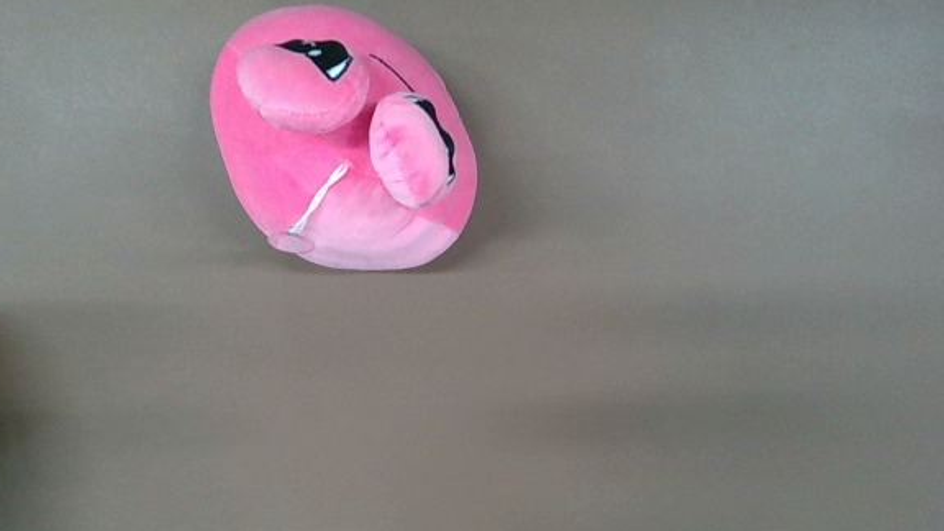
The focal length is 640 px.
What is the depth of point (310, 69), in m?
0.291
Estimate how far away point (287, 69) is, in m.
0.289
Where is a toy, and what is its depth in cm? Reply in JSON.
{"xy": [344, 145], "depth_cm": 33.8}
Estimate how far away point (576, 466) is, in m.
0.555
